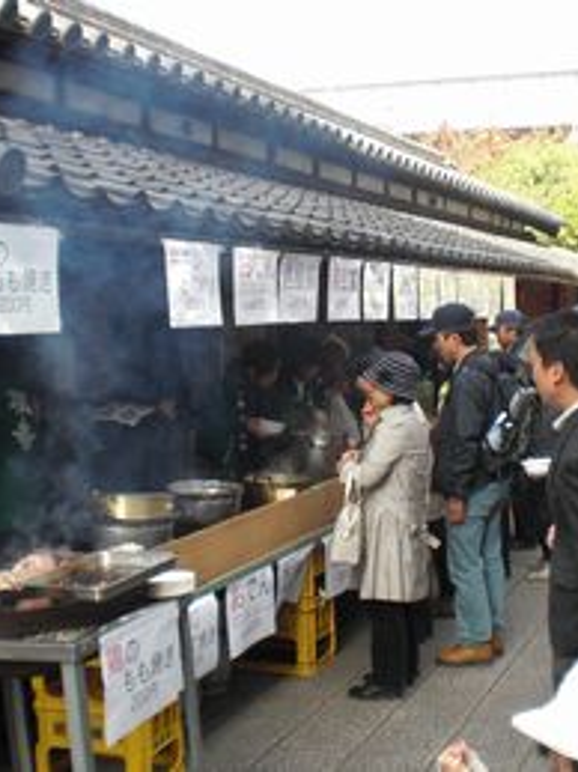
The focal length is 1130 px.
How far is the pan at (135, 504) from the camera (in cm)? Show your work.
Endpoints: (99, 507), (173, 506)
Physical size ≈ 31.5 cm
Size in pixels = √((173 - 99)² + (507 - 506)²) = 74 px
Depth = focal length × physical size / size in pixels = 1130 × 31.5 / 74 = 481.0 cm
